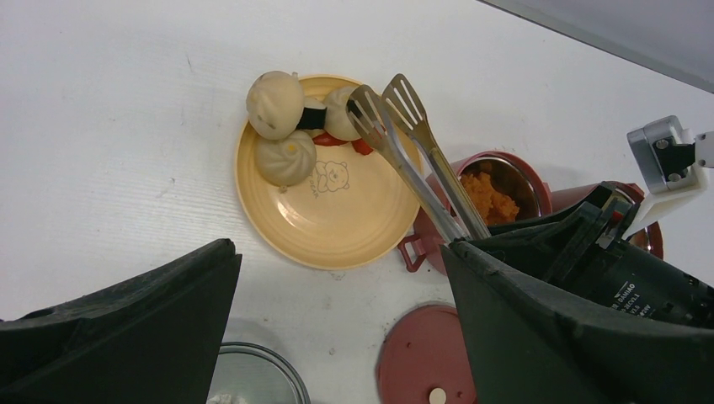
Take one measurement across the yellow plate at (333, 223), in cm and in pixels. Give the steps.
Physical span ≈ 18.4 cm
Edges: (237, 186), (413, 221)
Span in pixels = √((413 − 237)² + (221 − 186)²) = 179 px
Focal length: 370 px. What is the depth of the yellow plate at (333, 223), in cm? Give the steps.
Depth = focal length × physical span / span in pixels = 370 × 18.4 / 179 = 38.0 cm
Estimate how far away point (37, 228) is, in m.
0.297
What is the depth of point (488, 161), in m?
0.412
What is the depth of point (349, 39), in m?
0.419
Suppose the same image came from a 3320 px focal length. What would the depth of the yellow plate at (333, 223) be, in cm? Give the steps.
Depth = focal length × physical span / span in pixels = 3320 × 18.4 / 179 = 341.3 cm
